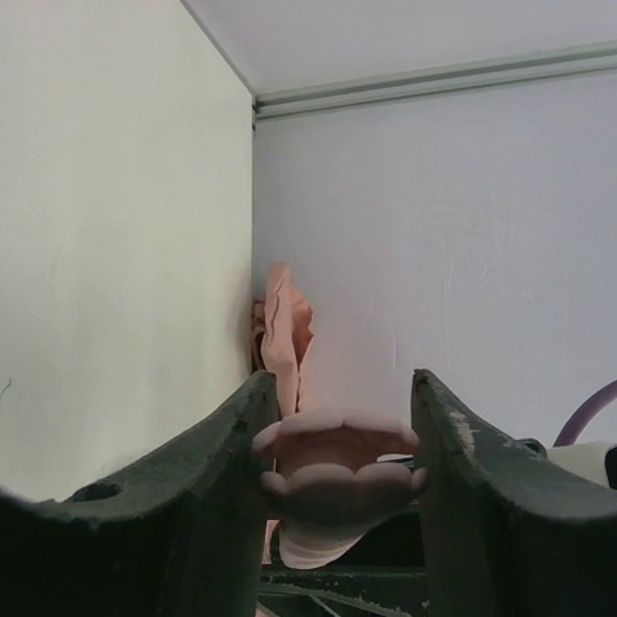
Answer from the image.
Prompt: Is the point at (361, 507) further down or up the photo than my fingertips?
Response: down

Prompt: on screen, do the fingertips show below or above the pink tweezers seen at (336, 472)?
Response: above

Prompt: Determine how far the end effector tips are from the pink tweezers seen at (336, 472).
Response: ~42 millimeters

